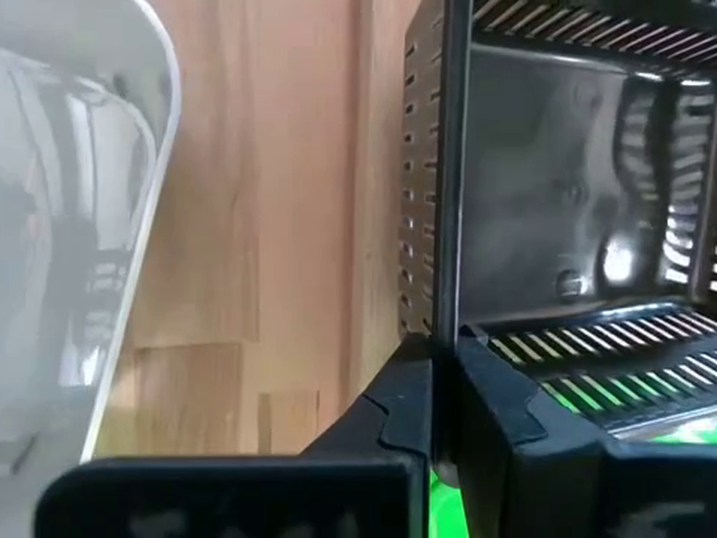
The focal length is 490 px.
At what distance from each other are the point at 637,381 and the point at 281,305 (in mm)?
138

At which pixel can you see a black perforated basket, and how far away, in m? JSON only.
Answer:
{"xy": [605, 180], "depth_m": 0.219}

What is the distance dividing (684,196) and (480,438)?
0.226m

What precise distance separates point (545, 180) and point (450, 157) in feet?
0.442

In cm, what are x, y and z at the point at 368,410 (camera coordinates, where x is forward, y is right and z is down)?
(6.9, 0.1, 2.0)

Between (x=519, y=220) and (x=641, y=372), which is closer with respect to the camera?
(x=641, y=372)

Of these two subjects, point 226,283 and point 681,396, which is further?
point 226,283

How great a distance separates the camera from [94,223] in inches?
7.01

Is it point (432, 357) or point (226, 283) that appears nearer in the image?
point (432, 357)

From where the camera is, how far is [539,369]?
6.83 inches

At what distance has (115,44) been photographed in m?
0.173

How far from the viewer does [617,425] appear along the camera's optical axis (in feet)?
0.461

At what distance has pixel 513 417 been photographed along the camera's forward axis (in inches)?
2.59

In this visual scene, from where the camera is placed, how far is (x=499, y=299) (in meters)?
0.207

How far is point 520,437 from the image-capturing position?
0.061 meters

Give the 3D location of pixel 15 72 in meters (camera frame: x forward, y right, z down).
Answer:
(0.165, -0.112, -0.065)

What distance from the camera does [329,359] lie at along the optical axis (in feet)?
0.702

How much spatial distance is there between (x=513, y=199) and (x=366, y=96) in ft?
0.249
